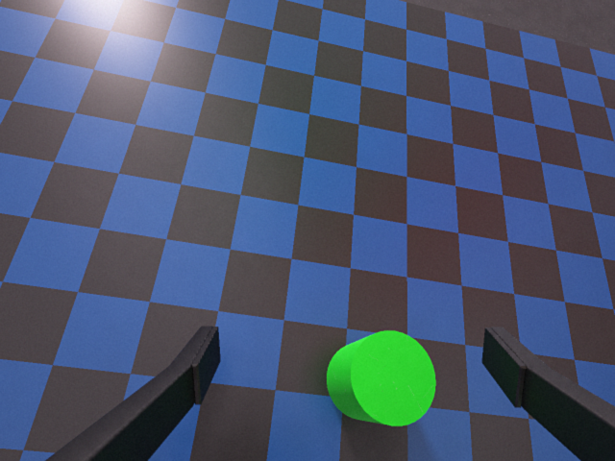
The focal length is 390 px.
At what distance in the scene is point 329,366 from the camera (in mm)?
160

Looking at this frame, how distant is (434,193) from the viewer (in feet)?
0.669

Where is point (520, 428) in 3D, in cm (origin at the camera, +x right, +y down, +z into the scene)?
(9.0, 8.4, 16.5)

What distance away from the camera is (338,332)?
16.7 cm

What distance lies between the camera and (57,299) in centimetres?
15.2

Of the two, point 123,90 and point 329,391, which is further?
point 123,90

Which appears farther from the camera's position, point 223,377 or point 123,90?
point 123,90

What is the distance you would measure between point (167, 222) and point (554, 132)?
0.229m

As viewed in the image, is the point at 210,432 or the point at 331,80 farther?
the point at 331,80

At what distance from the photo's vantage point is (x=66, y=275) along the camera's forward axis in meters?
0.156

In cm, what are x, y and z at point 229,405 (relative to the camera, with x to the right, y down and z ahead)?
(-3.0, 6.6, 14.9)

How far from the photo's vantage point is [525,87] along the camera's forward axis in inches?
9.78

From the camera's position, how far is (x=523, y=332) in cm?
18.3

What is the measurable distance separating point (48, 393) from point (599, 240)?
0.871ft

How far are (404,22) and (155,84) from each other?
0.525 ft

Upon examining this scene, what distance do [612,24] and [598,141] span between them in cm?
212.3

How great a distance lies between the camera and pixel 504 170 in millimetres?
219

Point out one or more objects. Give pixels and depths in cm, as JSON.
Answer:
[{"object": "cylinder", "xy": [382, 379], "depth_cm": 12.9}]
